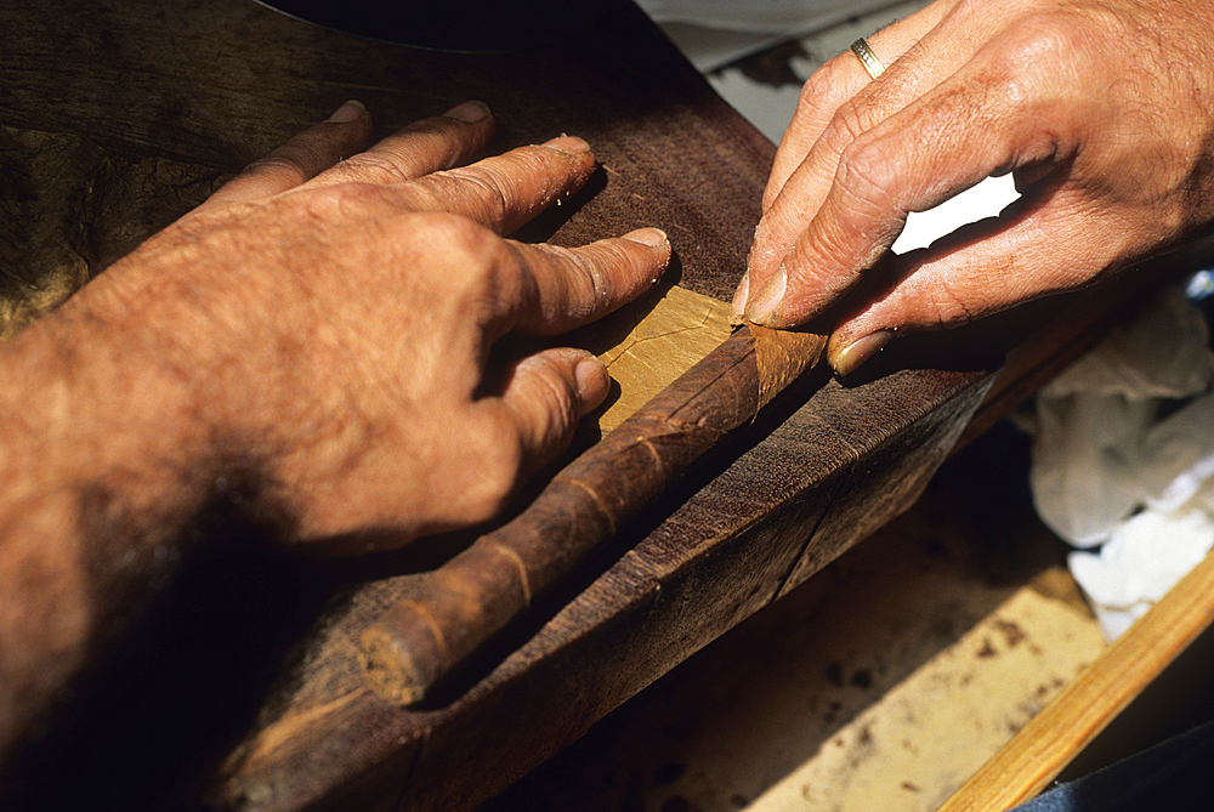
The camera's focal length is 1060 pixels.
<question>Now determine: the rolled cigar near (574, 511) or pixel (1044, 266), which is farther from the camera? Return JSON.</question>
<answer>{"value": "pixel (1044, 266)"}</answer>
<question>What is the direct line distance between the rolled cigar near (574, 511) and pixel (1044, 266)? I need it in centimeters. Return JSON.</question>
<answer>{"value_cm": 17.7}</answer>
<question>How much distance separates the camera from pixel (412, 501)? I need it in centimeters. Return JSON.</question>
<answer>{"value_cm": 27.2}</answer>
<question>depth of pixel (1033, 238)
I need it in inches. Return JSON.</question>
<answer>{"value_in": 13.3}</answer>
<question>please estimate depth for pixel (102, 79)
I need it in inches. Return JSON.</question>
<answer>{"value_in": 14.9}</answer>
